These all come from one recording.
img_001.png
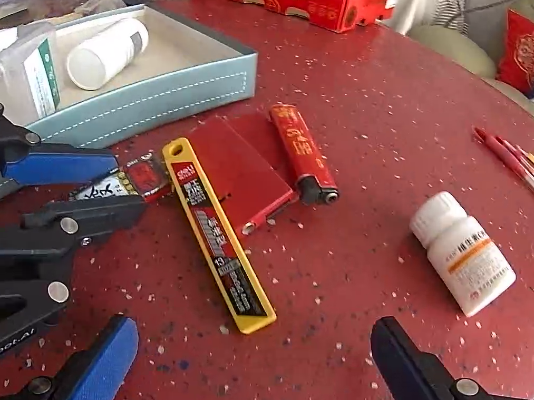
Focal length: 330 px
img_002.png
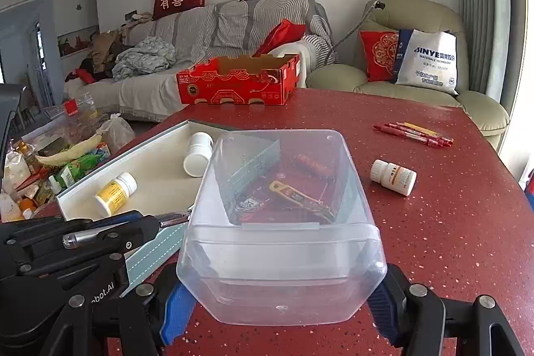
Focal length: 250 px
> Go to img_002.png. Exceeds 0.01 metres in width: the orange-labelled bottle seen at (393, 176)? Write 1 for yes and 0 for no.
1
